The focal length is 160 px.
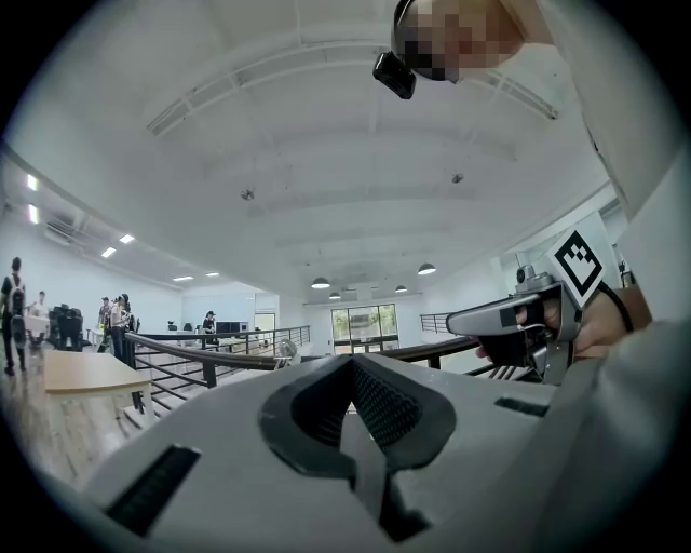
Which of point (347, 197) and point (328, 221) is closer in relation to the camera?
point (347, 197)

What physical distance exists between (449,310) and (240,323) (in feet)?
23.740

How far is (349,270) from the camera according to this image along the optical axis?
21.598 feet

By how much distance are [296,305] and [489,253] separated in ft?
23.984

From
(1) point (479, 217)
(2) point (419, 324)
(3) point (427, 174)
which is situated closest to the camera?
(3) point (427, 174)

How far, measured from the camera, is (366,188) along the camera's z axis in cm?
308.3

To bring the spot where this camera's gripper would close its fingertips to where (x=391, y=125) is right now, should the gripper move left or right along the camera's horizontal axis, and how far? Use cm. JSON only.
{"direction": "right", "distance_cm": 64.8}

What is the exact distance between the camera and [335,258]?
5.811m

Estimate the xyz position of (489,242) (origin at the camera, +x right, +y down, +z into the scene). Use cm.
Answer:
(415.9, -94.5, 377.9)

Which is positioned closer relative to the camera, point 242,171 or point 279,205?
point 242,171

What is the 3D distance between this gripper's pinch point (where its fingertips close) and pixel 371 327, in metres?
8.487

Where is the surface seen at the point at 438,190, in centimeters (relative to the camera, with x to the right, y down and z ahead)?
(203.7, -185.7, 306.4)

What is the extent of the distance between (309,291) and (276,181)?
5.762 meters

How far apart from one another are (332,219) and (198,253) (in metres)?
2.974

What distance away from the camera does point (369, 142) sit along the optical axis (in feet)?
6.856

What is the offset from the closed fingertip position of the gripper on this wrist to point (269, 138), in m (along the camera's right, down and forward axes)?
(-1.120, -2.035, 1.716)

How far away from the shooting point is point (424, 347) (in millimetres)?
818

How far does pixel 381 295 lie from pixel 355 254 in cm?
336.0

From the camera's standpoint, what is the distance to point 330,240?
4.681 meters

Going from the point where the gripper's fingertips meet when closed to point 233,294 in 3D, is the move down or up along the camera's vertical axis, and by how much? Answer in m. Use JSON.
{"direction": "down", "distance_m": 0.659}

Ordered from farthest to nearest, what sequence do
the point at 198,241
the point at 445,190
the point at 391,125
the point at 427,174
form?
the point at 445,190
the point at 427,174
the point at 198,241
the point at 391,125

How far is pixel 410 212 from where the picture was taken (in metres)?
3.797

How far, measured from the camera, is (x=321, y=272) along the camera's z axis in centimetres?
654.7

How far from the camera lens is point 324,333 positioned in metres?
7.959

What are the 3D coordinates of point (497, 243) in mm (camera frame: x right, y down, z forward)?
(4187, -874, 3519)

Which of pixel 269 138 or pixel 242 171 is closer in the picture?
pixel 269 138

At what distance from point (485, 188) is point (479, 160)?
0.938 m
